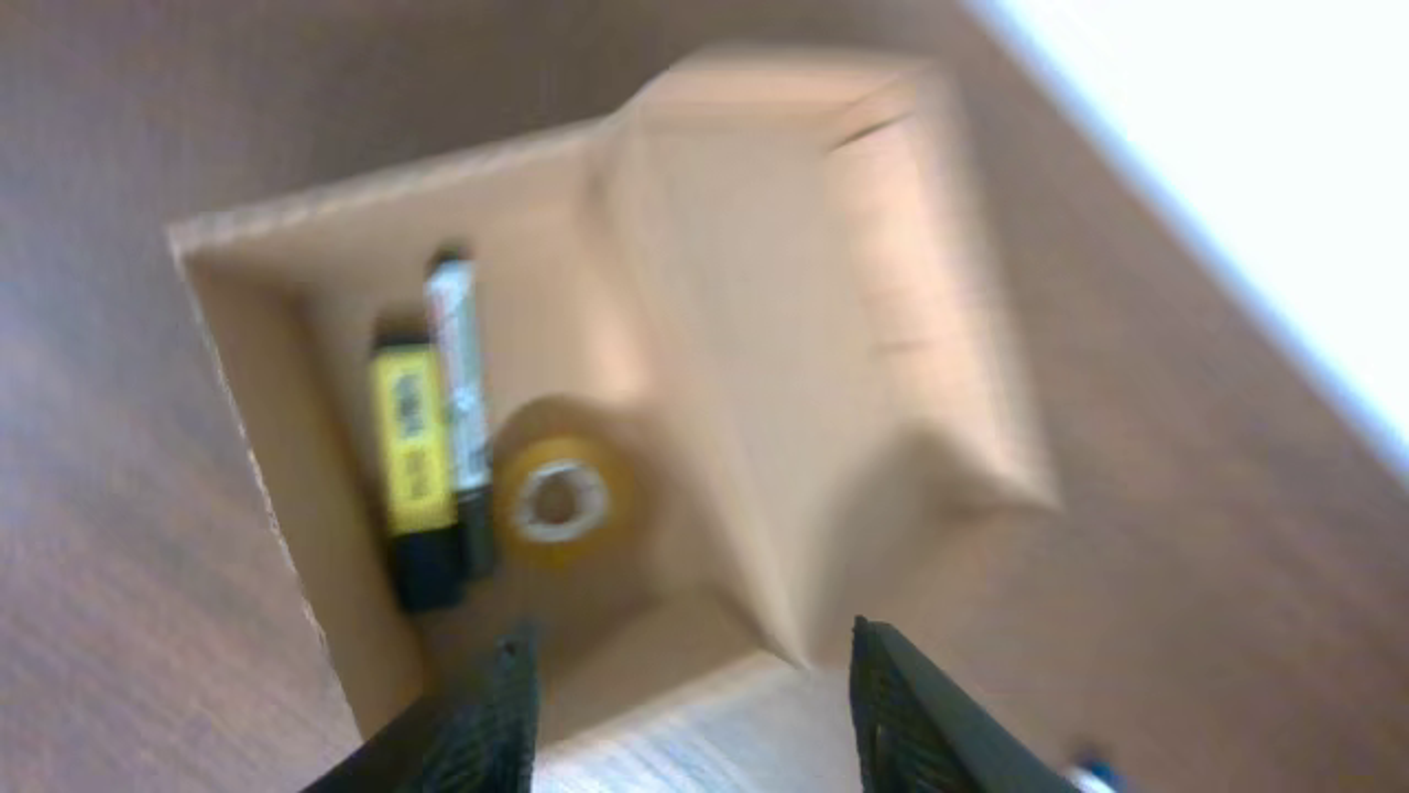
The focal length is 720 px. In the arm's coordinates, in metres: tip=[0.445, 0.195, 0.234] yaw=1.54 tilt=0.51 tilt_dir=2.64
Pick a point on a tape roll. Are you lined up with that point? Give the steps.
Tape roll: pixel (564, 487)
Where the gripper would land: (574, 480)
Gap right in the picture ≈ -0.004 m
Gap up in the picture ≈ -0.003 m
Picture right, in the arm's axes = (cos(yaw), sin(yaw)) = (cos(1.54), sin(1.54)) = (0.031, 1.000)
Picture up, in the arm's axes = (-sin(yaw), cos(yaw)) = (-1.000, 0.031)
Move = gap right × picture right + gap up × picture up = -0.004 × (0.031, 1.000) + (-0.003) × (-1.000, 0.031) = (0.003, -0.004) m
Goal = tip + move = (0.445, 0.195) + (0.003, -0.004) = (0.448, 0.191) m
Distance to move = √(0.003² + (-0.004)²) = 0.005 m
Lined up (within 0.02 m)? 0.005 < 0.02, so yes
